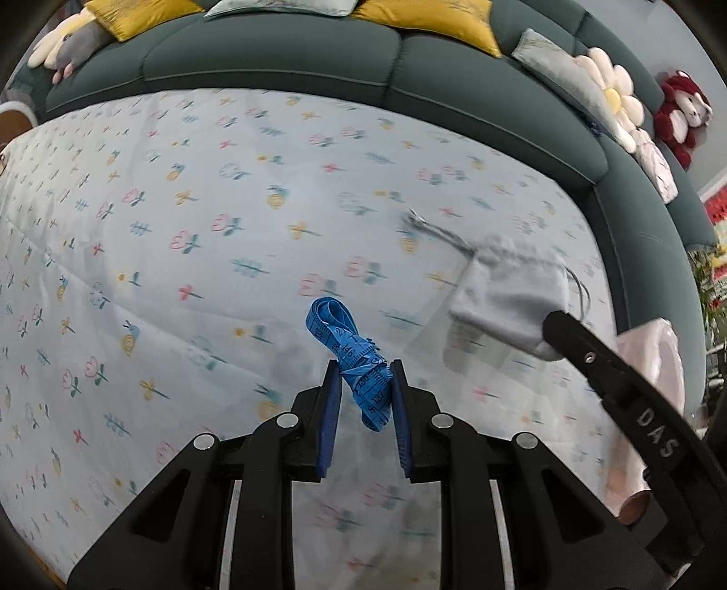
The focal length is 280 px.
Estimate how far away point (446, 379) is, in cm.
15.8
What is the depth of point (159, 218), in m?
0.155
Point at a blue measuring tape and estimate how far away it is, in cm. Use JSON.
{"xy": [364, 369], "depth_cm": 11.0}
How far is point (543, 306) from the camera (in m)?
0.139
